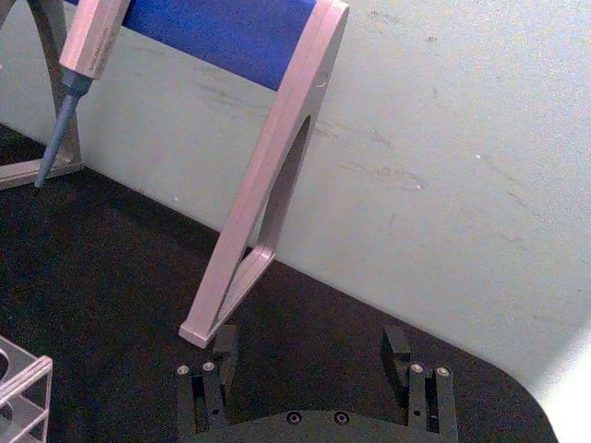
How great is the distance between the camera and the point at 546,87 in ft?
1.066

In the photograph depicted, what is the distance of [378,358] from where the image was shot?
1.142 feet

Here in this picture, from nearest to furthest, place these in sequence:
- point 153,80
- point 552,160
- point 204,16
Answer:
point 204,16 < point 552,160 < point 153,80

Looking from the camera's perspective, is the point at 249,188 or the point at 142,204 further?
the point at 142,204

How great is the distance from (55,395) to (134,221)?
0.723 feet

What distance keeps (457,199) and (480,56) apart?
0.136 meters

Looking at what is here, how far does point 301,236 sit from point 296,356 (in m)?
0.152

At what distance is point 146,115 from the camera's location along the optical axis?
0.445 m

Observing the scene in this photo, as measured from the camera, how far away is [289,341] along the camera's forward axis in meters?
0.329

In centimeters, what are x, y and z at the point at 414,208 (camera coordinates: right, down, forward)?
(12.9, -1.5, 38.8)

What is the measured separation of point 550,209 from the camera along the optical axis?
35.4cm

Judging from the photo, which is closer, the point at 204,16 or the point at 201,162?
the point at 204,16

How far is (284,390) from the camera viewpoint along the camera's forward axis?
28.2cm

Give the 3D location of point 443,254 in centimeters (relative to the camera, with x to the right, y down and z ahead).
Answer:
(16.3, 3.5, 39.4)

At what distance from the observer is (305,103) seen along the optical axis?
0.257 metres

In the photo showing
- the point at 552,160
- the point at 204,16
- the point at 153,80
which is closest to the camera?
the point at 204,16

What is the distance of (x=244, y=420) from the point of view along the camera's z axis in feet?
0.820

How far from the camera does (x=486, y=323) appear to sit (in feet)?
1.327

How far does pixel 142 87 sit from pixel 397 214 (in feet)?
1.096

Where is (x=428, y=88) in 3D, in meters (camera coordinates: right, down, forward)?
(0.131, -0.129, 0.350)

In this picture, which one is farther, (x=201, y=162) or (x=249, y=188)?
(x=201, y=162)

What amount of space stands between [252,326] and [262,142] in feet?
0.551

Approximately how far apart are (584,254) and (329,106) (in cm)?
29.6
